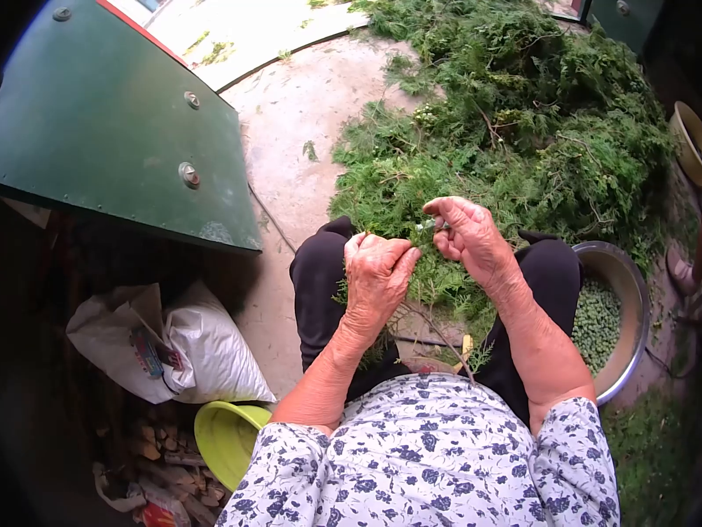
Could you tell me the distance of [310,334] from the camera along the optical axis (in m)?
0.39

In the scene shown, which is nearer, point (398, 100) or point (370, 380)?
point (370, 380)

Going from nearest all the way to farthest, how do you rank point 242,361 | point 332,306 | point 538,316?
point 538,316 → point 332,306 → point 242,361

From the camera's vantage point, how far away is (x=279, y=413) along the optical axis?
0.988ft

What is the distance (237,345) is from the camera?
83.1cm

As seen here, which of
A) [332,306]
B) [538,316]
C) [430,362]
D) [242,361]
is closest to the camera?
[538,316]

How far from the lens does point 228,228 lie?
0.76 metres

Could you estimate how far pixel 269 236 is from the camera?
94.8 centimetres

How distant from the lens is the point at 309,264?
0.39 m

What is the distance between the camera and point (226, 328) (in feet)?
2.70

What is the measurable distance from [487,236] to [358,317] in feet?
0.55

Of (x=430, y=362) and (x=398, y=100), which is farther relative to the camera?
(x=398, y=100)

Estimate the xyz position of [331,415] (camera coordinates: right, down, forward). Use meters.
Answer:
(-0.027, 0.192, 0.302)

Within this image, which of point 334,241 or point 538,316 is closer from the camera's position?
point 538,316

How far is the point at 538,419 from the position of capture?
236 millimetres

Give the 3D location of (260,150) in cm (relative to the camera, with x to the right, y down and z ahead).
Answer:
(-38.6, -47.5, 102.5)

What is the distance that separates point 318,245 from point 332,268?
1.71 inches

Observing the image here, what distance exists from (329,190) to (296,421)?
765mm

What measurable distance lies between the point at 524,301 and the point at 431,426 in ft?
0.57

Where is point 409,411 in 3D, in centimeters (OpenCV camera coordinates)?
(6.8, 17.9, 28.5)

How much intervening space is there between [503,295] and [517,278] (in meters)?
0.03

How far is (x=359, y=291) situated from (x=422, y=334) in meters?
0.54

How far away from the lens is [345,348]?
0.30 metres
